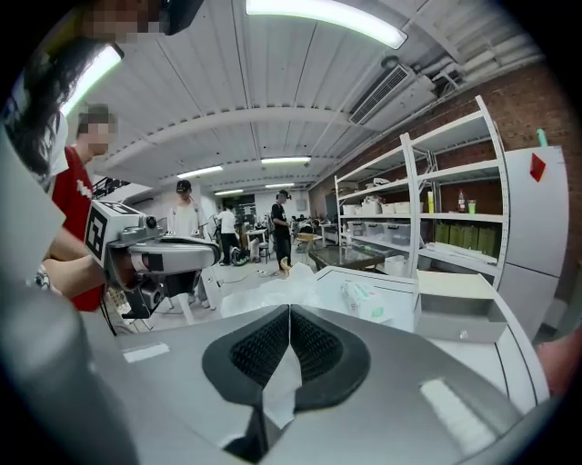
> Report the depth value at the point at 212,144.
2.47 metres
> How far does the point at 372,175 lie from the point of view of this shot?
2.65 metres
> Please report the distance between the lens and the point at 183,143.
2.08 metres
